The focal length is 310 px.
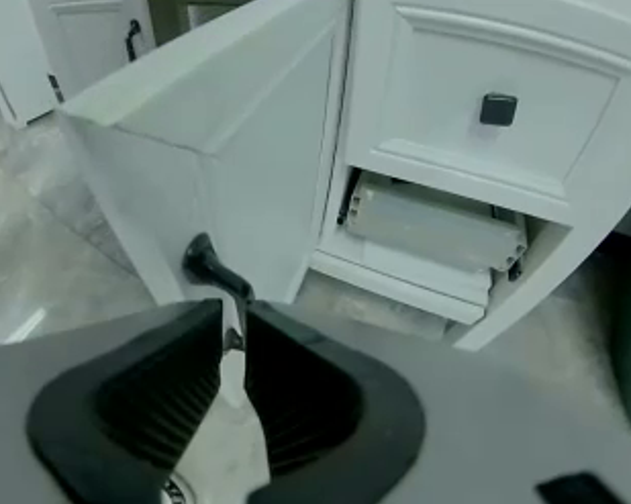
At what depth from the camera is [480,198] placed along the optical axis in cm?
34.1

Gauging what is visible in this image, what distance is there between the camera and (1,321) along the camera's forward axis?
22.53 inches

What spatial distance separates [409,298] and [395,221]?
171 millimetres

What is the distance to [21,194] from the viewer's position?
796mm

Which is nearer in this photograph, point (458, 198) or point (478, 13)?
point (478, 13)

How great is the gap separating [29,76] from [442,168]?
1.719 meters

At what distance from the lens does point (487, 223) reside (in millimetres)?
417

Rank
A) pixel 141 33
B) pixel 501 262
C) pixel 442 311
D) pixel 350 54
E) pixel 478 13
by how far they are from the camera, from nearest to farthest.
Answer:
1. pixel 478 13
2. pixel 350 54
3. pixel 141 33
4. pixel 501 262
5. pixel 442 311

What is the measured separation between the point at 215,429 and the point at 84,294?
0.454 m

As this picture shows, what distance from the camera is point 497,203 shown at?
13.33 inches

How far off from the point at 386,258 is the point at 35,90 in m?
1.682

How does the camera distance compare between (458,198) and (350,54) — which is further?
(458,198)

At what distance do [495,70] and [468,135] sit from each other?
7.1 centimetres

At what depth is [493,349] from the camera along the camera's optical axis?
0.715m

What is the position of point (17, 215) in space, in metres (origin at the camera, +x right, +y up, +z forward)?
(-0.985, 0.052, 0.746)

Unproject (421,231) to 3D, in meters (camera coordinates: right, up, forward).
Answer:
(0.156, 0.025, 0.465)

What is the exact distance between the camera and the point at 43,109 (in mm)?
1049

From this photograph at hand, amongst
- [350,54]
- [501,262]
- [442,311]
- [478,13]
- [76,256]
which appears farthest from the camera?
[76,256]

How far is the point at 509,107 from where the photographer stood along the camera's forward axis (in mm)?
244

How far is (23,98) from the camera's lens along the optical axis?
931 millimetres

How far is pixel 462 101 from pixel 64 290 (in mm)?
912

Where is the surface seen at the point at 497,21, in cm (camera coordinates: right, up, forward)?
(15.9, 16.9, 19.6)
